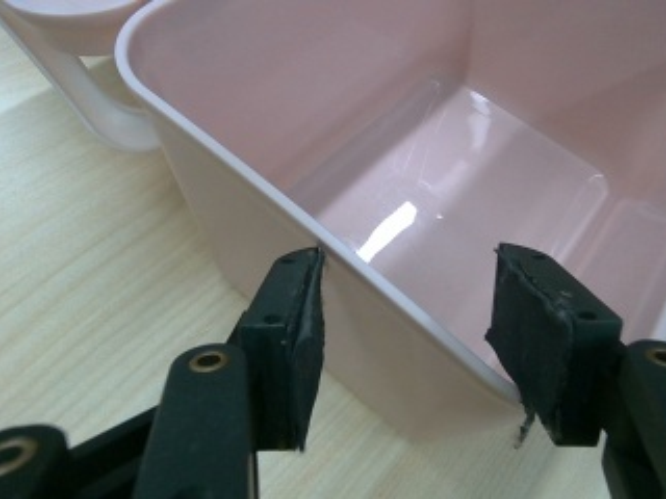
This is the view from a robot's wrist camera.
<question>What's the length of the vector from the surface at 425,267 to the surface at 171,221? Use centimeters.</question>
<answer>13.7 centimeters</answer>
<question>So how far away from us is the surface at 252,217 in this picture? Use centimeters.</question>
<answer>13.0 centimeters</answer>
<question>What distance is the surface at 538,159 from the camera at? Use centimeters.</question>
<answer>27.1 centimeters</answer>
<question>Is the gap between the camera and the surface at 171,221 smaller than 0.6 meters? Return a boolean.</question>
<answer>true</answer>
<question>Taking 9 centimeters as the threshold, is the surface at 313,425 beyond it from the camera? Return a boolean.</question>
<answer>true</answer>
